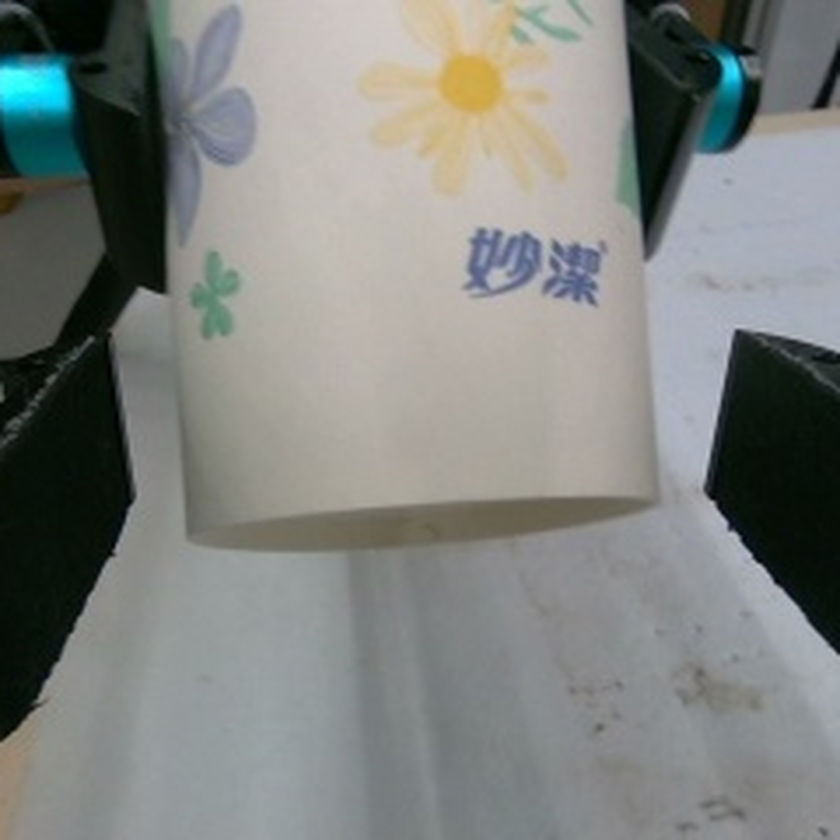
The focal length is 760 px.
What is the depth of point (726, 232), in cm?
40.3
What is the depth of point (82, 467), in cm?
9.1
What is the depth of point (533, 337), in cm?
8.1
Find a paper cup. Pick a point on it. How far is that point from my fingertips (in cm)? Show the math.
Where the fingertips would meet: pixel (419, 463), depth ≈ 11.2 cm
Paper cup: pixel (407, 253), depth ≈ 8.0 cm
Forward = object depth - fingertip depth = 8.0 - 11.2 = -3.2 cm
Right of the fingertips ≈ -0.4 cm
Down from the fingertips ≈ -2.4 cm
Total distance = √(forward² + right² + down²) = √((-3.2)² + (-0.4)² + (-2.4)²) = 4.0 cm
